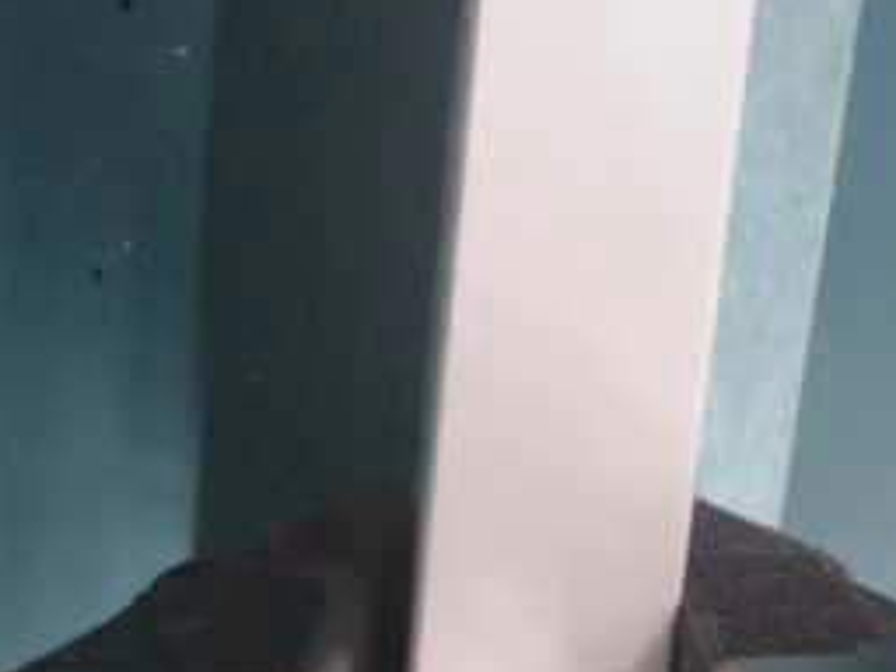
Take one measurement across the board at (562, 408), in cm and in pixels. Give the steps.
Physical size ≈ 1.4 cm
Edge pixels: (438, 395), (703, 423)
Size in pixels = √((703 − 438)² + (423 − 395)²) = 266 px
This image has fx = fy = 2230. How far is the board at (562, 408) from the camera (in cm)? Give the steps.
Distance from the camera = focal length × physical size / size in pixels = 2230 × 1.4 / 266 = 11.7 cm
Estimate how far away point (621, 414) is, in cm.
12.1
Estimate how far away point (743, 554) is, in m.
0.136
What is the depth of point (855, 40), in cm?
15.1
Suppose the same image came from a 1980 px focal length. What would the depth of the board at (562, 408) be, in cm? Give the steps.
Distance from the camera = focal length × physical size / size in pixels = 1980 × 1.4 / 266 = 10.4 cm
